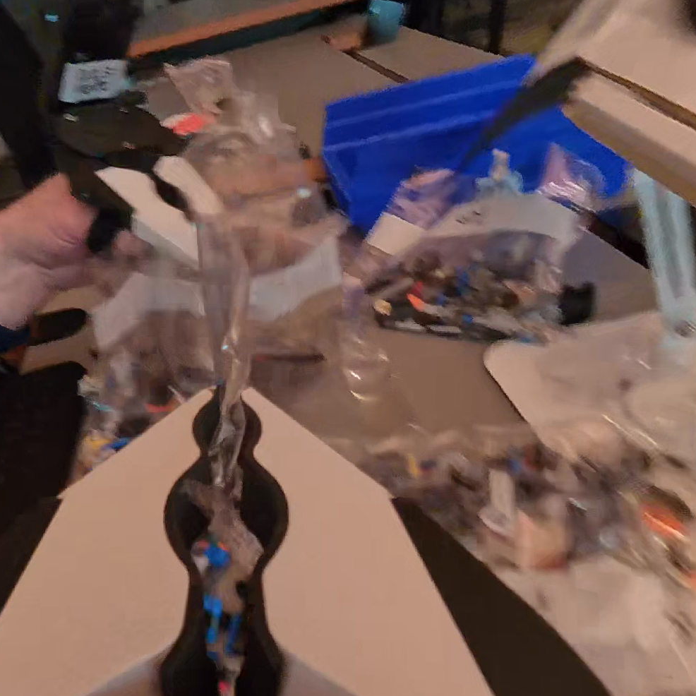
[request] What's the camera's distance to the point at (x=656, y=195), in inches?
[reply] 15.9in.
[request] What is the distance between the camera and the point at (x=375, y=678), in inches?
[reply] 2.5in.
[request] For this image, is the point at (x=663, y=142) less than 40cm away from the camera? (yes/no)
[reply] Yes.
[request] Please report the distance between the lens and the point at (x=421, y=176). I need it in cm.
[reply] 62.4cm.
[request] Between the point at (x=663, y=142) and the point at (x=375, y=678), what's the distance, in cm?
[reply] 29.6cm.
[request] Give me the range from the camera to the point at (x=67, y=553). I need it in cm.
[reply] 7.2cm.
